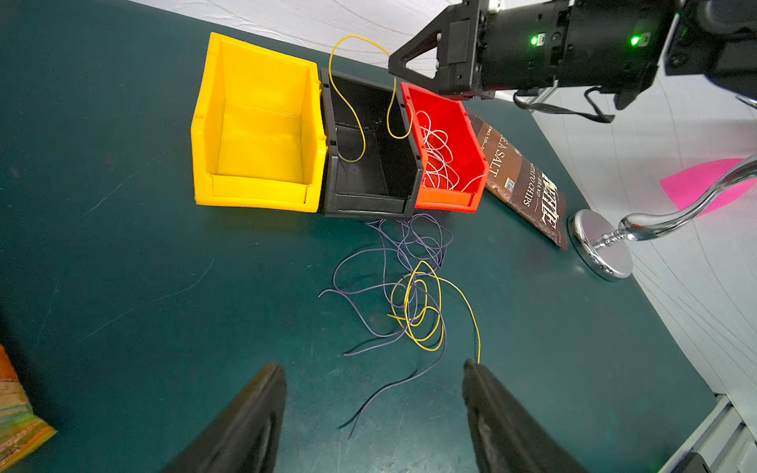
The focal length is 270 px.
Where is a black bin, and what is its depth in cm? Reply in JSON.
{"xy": [387, 176], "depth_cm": 39.4}
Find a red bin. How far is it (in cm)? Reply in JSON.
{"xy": [455, 166], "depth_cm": 44.2}
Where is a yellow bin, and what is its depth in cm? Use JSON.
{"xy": [258, 138], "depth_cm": 34.7}
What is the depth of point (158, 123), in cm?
30.5
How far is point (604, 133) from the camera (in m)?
0.64
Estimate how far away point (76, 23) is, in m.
0.32
